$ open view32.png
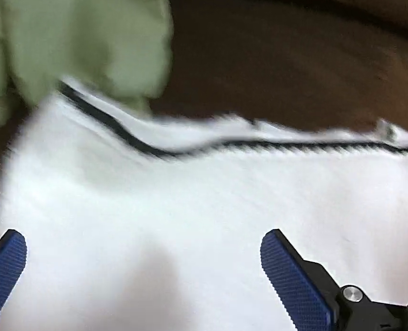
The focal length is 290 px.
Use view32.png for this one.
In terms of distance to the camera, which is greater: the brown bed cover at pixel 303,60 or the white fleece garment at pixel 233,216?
brown bed cover
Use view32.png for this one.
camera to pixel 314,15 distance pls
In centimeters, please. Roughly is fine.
33
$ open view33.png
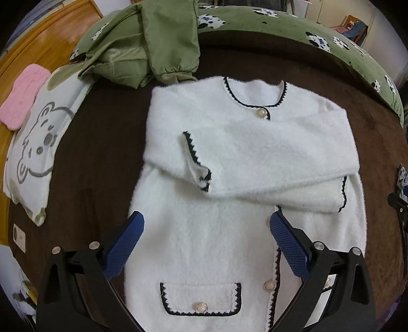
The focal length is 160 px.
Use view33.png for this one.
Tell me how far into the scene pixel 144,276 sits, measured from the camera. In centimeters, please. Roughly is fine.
20
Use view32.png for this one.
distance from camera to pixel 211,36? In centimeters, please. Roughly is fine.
28
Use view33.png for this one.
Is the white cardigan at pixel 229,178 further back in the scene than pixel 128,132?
No
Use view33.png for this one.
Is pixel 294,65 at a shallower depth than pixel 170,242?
No
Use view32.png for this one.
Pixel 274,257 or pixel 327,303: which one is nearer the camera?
pixel 327,303
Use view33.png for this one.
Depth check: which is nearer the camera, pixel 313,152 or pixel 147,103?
pixel 313,152
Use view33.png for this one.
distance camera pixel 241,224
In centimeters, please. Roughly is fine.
23
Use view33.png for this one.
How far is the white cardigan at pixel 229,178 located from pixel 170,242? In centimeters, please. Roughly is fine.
14
